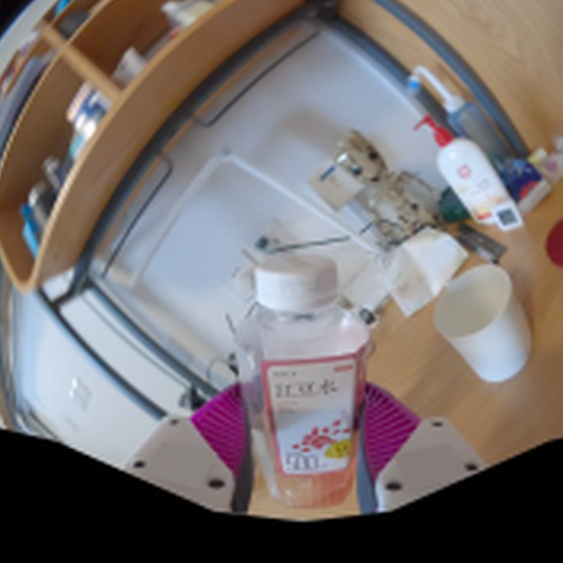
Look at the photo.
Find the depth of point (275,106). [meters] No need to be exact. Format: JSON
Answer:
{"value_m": 0.49}
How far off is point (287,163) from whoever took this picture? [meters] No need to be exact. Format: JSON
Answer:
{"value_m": 0.53}
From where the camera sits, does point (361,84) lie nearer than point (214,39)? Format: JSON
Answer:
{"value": false}
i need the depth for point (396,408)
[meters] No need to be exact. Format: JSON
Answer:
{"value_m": 0.11}
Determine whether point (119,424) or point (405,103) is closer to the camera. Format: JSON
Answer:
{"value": "point (405,103)"}
